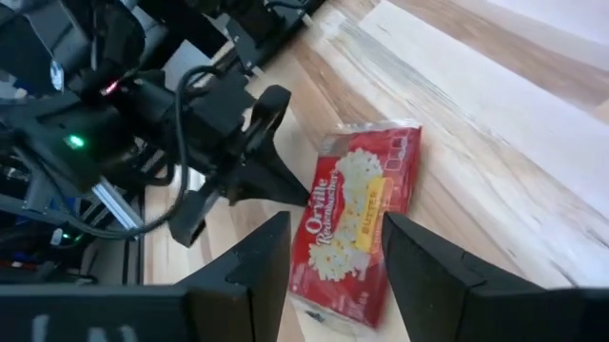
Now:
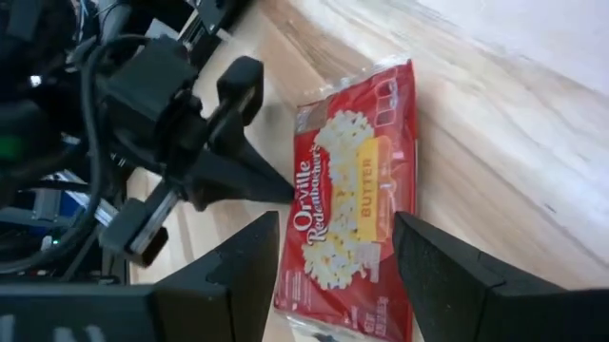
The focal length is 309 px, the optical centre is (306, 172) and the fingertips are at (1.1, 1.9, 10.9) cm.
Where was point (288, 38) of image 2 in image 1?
[318, 86]
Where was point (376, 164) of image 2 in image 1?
[379, 197]
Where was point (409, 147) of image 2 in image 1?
[407, 189]
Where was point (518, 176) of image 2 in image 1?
[491, 226]
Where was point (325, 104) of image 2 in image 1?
[349, 138]
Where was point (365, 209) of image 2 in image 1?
[365, 227]
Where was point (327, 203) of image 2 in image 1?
[337, 217]
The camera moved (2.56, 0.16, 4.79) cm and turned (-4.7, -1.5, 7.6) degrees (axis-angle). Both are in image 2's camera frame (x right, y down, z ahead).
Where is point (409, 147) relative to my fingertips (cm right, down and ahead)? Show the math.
Same point in image 1: (407, 189)
Lens distortion: small
Corrected for the turn = (407, 189) rotated by (4.7, 1.5, -7.6) degrees = (416, 150)
Shift in x = 416 - 409 = 7 px, too small to triangulate
Depth ≈ 17.2 cm
Right of the camera = (x - centre x) * depth / focal length = (409 - 306) * 17.2 / 309 = 5.7 cm
Down from the camera = (y - centre y) * depth / focal length = (147 - 172) * 17.2 / 309 = -1.4 cm
Offset = (right, down, depth) - fingertips = (5.7, -1.4, 17.2) - (1.1, 1.9, 10.9) = (4.6, -3.3, 6.3) cm
Would closing now pinch that exact spot? no
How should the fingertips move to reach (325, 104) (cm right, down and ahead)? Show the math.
Same point in image 1: (349, 138)
Lens distortion: small
Corrected for the turn = (349, 138) rotated by (4.7, 1.5, -7.6) degrees = (351, 106)
Shift in x = 351 - 325 = 26 px
Pixels from centre = 351 - 306 = 45 px
Depth = (focal length * move right - pixels from centre * move ahead) / shift = (309 * 2.56 - 45 * 4.79) / 26 = (791.04 - 215.55) / 26 = 575.49 / 26 = 22.1 cm
Right of the camera = (x - centre x) * depth / focal length = (325 - 306) * 22.1 / 309 = 1.4 cm
Down from the camera = (y - centre y) * depth / focal length = (104 - 172) * 22.1 / 309 = -4.9 cm
Offset = (right, down, depth) - fingertips = (1.4, -4.9, 22.1) - (1.1, 1.9, 10.9) = (0.3, -6.8, 11.2) cm
Would closing now pinch that exact spot? no
